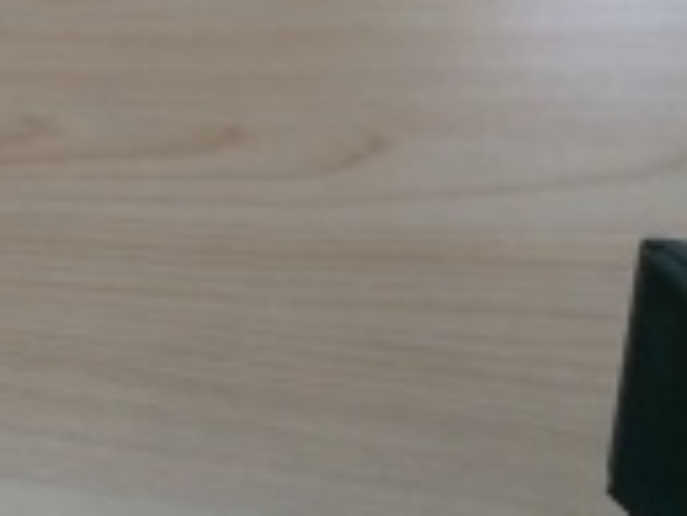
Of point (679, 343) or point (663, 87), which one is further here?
point (663, 87)

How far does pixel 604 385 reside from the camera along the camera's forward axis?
8.97 inches

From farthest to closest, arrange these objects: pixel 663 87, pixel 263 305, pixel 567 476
pixel 663 87
pixel 263 305
pixel 567 476

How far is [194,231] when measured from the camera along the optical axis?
0.835ft

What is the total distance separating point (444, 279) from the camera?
0.244 m

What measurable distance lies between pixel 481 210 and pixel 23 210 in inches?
4.02

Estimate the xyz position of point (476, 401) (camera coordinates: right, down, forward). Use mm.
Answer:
(24, 27, 226)

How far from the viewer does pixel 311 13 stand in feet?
0.972

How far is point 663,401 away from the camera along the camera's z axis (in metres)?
0.095

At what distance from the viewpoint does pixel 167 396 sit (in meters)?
0.229

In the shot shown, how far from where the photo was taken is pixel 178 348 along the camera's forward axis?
236mm

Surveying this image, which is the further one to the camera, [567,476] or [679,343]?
[567,476]

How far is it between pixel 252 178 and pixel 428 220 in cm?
4.0

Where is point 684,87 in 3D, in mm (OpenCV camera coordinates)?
(73, -38, 273)

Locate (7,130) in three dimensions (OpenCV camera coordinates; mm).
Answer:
(-83, -32, 277)

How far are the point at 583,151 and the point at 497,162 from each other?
18 mm

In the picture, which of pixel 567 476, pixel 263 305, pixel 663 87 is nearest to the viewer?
pixel 567 476

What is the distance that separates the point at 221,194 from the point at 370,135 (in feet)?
0.121

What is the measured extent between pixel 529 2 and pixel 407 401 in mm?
116

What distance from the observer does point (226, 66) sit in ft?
0.939

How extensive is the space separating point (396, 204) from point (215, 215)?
3.9 centimetres

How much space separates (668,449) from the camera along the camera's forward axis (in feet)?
0.313
